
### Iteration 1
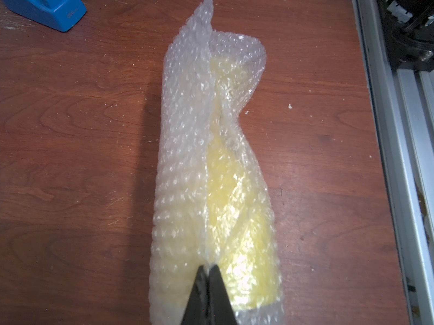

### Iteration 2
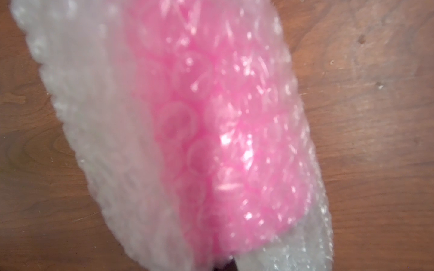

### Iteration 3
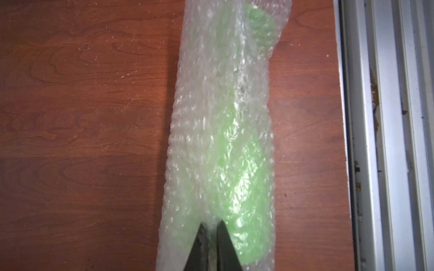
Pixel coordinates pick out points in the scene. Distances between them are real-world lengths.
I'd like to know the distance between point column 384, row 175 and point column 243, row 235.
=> approximately 18.7 cm
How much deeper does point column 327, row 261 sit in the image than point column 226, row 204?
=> approximately 6.7 cm
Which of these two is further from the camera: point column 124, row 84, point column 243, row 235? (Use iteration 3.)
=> point column 124, row 84
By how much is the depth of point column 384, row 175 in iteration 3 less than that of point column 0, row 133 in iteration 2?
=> 3.2 cm
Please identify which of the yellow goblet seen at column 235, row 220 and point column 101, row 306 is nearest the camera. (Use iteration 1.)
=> the yellow goblet seen at column 235, row 220
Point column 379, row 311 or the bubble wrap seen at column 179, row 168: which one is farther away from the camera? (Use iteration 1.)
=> point column 379, row 311
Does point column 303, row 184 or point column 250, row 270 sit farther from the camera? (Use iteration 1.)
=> point column 303, row 184
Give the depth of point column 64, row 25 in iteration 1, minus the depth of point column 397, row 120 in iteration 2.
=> 12.4 cm
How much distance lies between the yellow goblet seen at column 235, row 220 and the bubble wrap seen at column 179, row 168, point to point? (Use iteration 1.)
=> approximately 4.2 cm
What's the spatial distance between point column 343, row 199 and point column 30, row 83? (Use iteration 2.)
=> approximately 26.2 cm
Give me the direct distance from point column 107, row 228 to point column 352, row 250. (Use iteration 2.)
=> approximately 20.3 cm
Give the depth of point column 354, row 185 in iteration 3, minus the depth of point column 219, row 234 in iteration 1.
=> 8.3 cm
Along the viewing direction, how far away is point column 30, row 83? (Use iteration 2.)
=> approximately 17.3 cm
